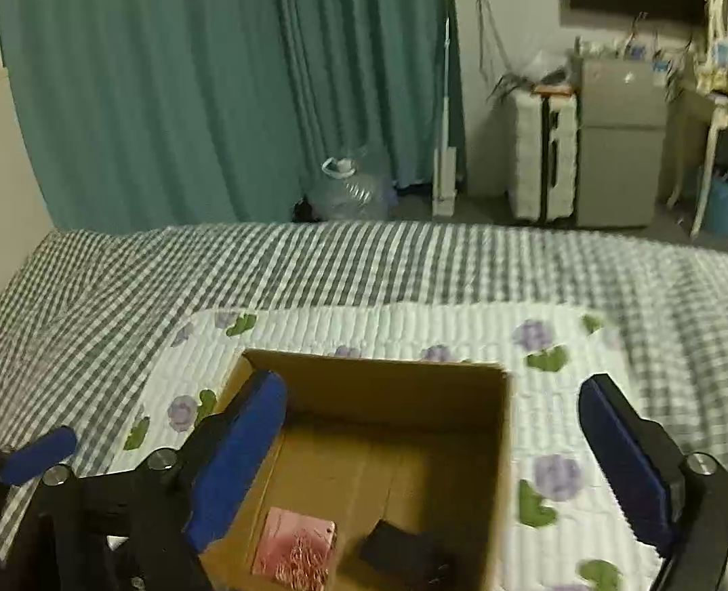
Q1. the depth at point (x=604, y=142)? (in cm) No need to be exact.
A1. Roughly 151cm from the viewpoint.

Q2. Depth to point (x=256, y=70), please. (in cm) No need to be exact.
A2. I'd say 180cm.

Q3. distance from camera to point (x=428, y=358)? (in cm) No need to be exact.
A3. Point (x=428, y=358) sits about 43cm away.

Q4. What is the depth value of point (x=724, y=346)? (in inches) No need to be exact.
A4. Close to 12in.

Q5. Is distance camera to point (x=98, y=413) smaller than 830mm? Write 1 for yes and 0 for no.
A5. 1

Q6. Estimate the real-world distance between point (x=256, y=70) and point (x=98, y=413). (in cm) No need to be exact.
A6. 186cm or so.

